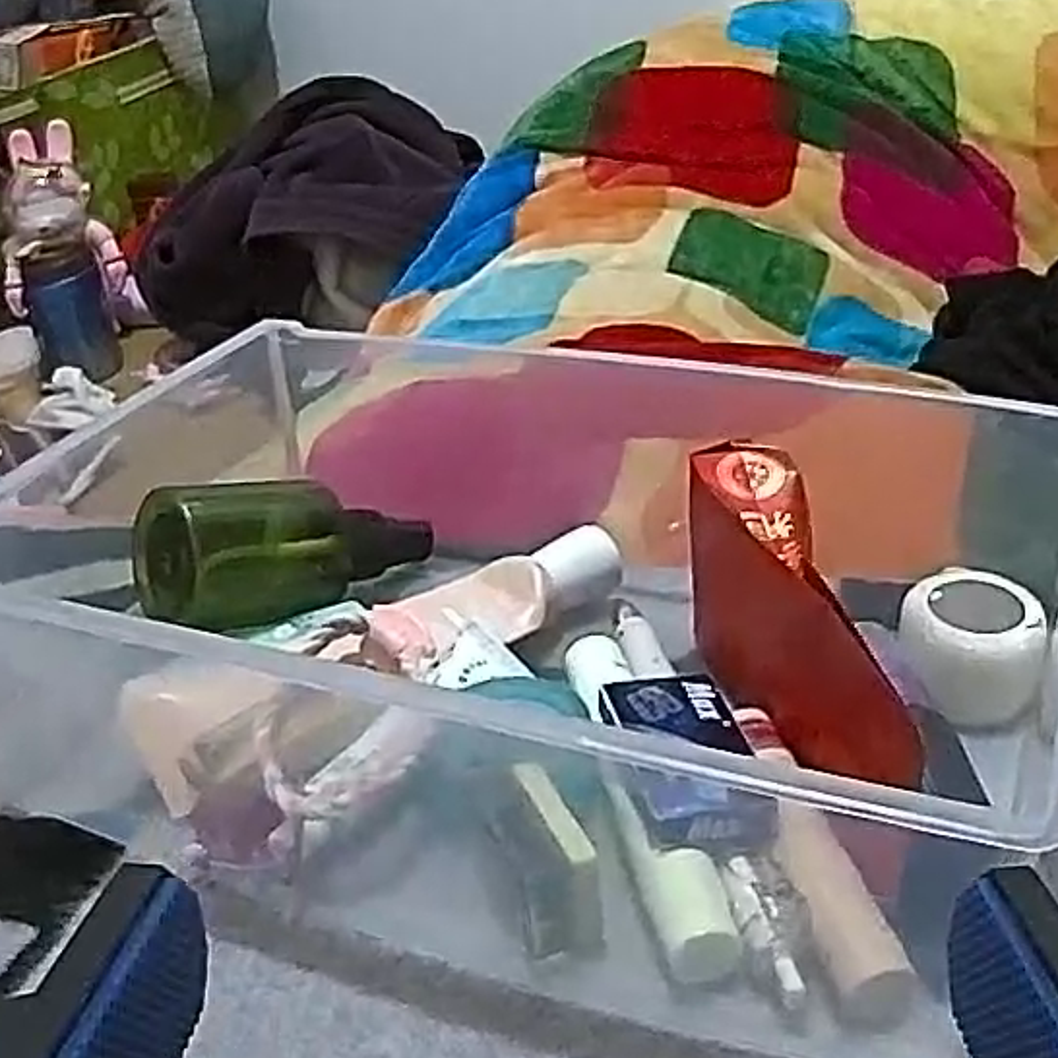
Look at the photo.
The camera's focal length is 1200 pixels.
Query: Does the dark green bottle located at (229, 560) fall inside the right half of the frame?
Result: No.
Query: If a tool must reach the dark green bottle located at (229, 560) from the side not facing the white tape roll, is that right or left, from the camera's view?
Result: Left.
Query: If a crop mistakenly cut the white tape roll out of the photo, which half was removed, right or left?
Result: Right.
